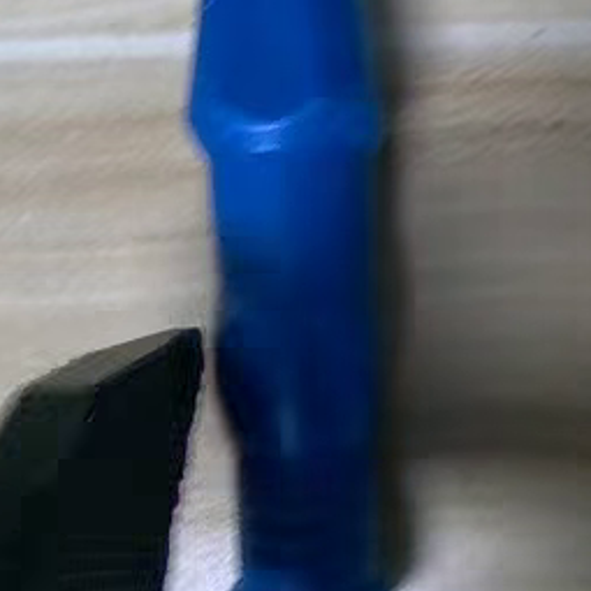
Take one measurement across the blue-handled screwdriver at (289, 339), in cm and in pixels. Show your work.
Real span ≈ 1.7 cm
Endpoints: (216, 341), (375, 338)
Span in pixels = √((375 - 216)² + (341 - 338)²) = 159 px
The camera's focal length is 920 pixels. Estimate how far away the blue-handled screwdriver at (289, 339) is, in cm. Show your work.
Distance from the camera = focal length × real span / span in pixels = 920 × 1.7 / 159 = 9.8 cm
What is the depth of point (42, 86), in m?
0.121
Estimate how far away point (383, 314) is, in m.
0.110
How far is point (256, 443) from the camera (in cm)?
9.7
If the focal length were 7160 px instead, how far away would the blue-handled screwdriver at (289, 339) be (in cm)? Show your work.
Distance from the camera = focal length × real span / span in pixels = 7160 × 1.7 / 159 = 76.6 cm
